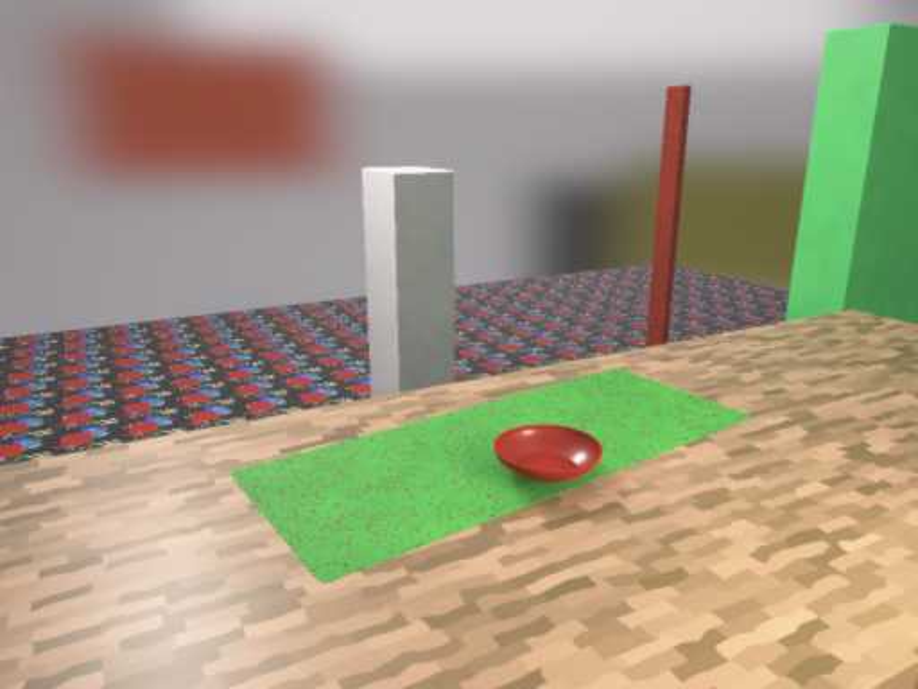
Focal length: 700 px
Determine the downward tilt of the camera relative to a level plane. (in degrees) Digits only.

17

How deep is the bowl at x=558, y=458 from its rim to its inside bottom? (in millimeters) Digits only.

22

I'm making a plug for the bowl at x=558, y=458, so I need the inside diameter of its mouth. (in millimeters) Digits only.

98

